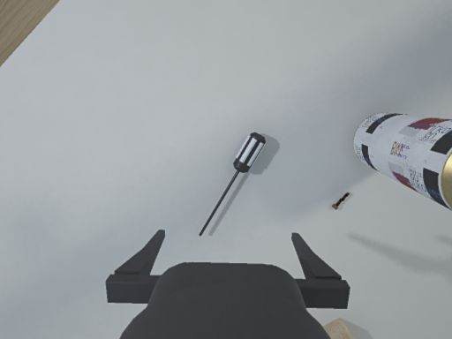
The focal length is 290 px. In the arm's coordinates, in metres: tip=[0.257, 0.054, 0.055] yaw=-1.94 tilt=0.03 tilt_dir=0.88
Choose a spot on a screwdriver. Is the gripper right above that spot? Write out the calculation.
Screwdriver: at (242, 164)
Spot straight below the gripper: (232, 178)
Gap right in the image ~ 0.009 m
Gap up in the image ~ 0.016 m
Image right, in the arm's axes = (cos(yaw), sin(yaw)) = (cos(-1.94), sin(-1.94)) = (-0.361, -0.933)
Image up, in the arm's axes = (-sin(yaw), cos(yaw)) = (0.933, -0.361)
Move = gap right * image right + gap up * image up = 0.009 * (-0.361, -0.933) + 0.016 * (0.933, -0.361) = (0.012, -0.014) m
Target = tip + move = (0.257, 0.054) + (0.012, -0.014) = (0.269, 0.040) m
Distance to move = sqrt(0.012**2 + (-0.014)**2) = 0.018 m
Lined up (within 0.02 m)? 0.018 < 0.02, so yes
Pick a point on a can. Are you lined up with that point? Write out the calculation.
Can: at (410, 152)
Spot straight below the gripper: (232, 178)
Gap right in the image ~ 0.115 m
Gap up in the image ~ 0.047 m
Image right, in the arm's axes = (cos(yaw), sin(yaw)) = (cos(-1.94), sin(-1.94)) = (-0.361, -0.933)
Image up, in the arm's axes = (-sin(yaw), cos(yaw)) = (0.933, -0.361)
Move = gap right * image right + gap up * image up = 0.115 * (-0.361, -0.933) + 0.047 * (0.933, -0.361) = (0.002, -0.124) m
Target = tip + move = (0.257, 0.054) + (0.002, -0.124) = (0.259, -0.070) m
Distance to move = sqrt(0.002**2 + (-0.124)**2) = 0.124 m
Lined up (within 0.02 m)? 0.124 >= 0.02, so no
